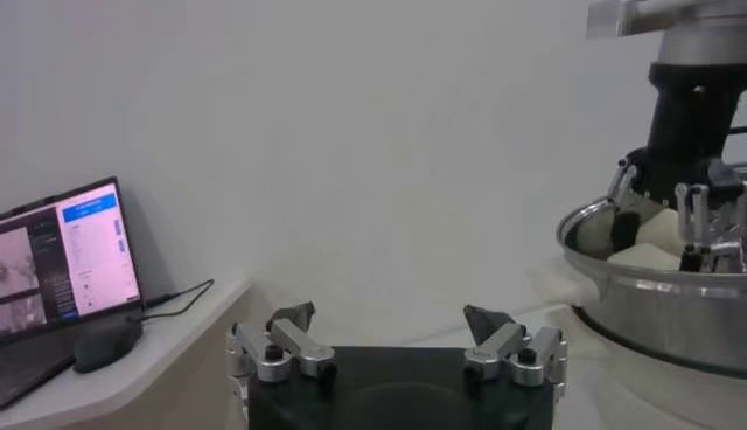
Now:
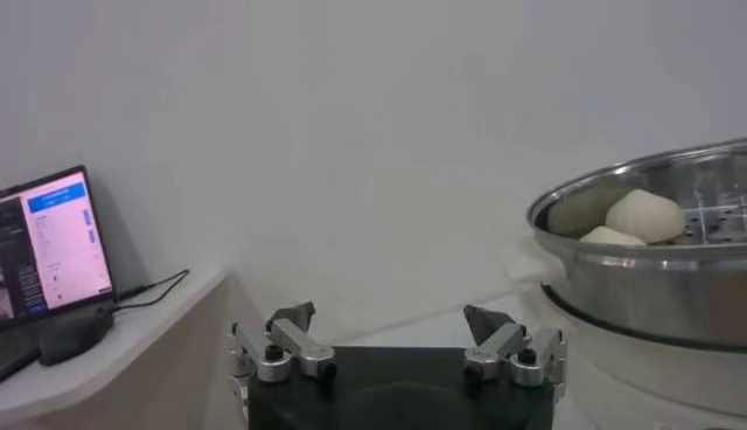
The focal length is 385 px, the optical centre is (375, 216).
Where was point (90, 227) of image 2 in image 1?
[120, 236]
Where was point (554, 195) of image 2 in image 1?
[583, 213]
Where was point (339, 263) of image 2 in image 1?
[360, 275]
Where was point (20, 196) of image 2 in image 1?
[55, 206]
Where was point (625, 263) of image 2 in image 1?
[660, 287]
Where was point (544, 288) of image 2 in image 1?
[575, 309]
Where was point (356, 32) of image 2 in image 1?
[381, 48]
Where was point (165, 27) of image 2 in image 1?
[196, 44]
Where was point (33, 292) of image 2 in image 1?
[65, 299]
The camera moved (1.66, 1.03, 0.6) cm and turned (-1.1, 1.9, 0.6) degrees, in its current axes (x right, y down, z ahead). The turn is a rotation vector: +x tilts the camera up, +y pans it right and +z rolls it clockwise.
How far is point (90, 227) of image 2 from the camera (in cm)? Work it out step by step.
Match in image 1: (120, 236)
Lens distortion: small
Corrected for the turn = (120, 236) rotated by (1.1, -1.9, -0.6) degrees = (102, 232)
Parallax in x = 102 - 90 = 12 px
Pixels from centre = 102 - 375 = -273 px
Depth = (focal length · move right - pixels from centre · move ahead) / parallax = (385 · 1.66 - (-273) · 0.6) / 12 = (639.1 - (-163.8)) / 12 = 802.9 / 12 = 66.9 cm
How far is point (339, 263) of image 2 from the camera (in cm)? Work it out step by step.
Match in image 1: (360, 275)
Lens distortion: small
Corrected for the turn = (360, 275) rotated by (1.1, -1.9, -0.6) degrees = (348, 268)
Parallax in x = 348 - 339 = 9 px, too small to triangulate
Estimated depth ≈ 69.9 cm
